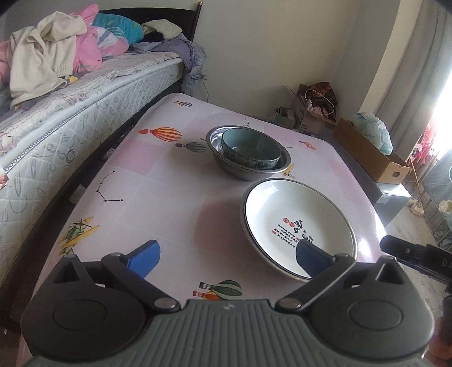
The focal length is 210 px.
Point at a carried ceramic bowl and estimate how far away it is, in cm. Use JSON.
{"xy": [250, 148], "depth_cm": 41.9}
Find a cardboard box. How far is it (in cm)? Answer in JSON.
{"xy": [389, 168], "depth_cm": 72.1}
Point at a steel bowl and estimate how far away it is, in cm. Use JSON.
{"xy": [247, 174], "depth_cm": 36.1}
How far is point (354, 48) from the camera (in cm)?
123.6
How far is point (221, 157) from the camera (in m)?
0.351
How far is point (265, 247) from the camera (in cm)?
27.4
